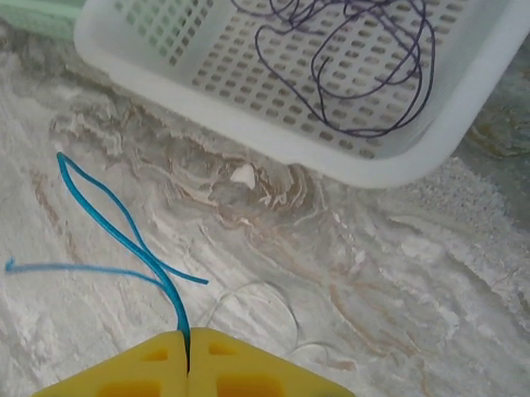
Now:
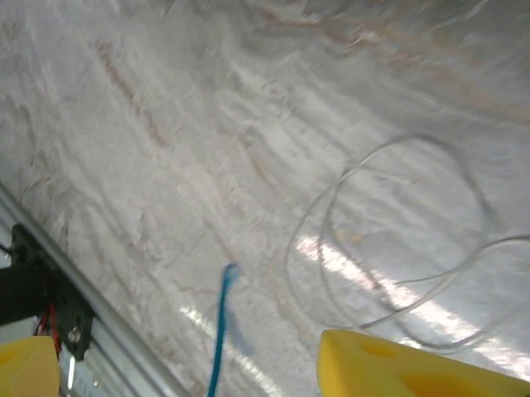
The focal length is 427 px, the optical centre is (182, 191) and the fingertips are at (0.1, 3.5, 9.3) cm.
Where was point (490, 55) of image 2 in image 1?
[302, 245]
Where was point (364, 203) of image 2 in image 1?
[231, 319]
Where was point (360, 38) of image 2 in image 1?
[240, 221]
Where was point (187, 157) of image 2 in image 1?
[99, 274]
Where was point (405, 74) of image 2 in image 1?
[262, 246]
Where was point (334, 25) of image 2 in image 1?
[225, 210]
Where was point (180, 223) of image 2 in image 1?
[79, 326]
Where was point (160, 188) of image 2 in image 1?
[66, 296]
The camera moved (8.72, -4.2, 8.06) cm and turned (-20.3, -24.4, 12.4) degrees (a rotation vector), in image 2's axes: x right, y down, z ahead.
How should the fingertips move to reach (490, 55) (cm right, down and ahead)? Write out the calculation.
In image 1: (302, 245)
Lens distortion: small
Without the rotation = (302, 245) rotated by (20.3, 24.4, -12.4) degrees = (545, 24)
Parallax in x = 545 - 490 = 55 px
Pixels from centre = 545 - 182 = 363 px
Depth = (focal length × move right - pixels from centre × move ahead) / parallax = (427 × 8.72 - 363 × 8.06) / 55 = (3723.44 - 2925.78) / 55 = 797.66 / 55 = 14.5 cm
Right of the camera ≈ 10.6 cm
Down from the camera ≈ -4.7 cm
Offset = (right, down, depth) - fingertips = (10.6, -4.7, 14.5) - (0.1, 3.5, 9.3) = (10.5, -8.2, 5.2) cm
Between the fingers? no
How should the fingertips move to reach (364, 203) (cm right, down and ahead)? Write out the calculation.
In image 1: (231, 319)
Lens distortion: small
Without the rotation = (231, 319) rotated by (20.3, 24.4, -12.4) degrees = (446, 134)
Parallax in x = 446 - 364 = 82 px
Pixels from centre = 446 - 182 = 264 px
Depth = (focal length × move right - pixels from centre × move ahead) / parallax = (427 × 8.72 - 264 × 8.06) / 82 = (3723.44 - 2127.84) / 82 = 1595.6 / 82 = 19.5 cm
Right of the camera = (x - centre x) × depth / focal length = (364 - 182) × 19.5 / 427 = 8.3 cm
Down from the camera = (y - centre y) × depth / focal length = (203 - 191) × 19.5 / 427 = 0.5 cm
Offset = (right, down, depth) - fingertips = (8.3, 0.5, 19.5) - (0.1, 3.5, 9.3) = (8.2, -3.0, 10.2) cm
Between the fingers? no
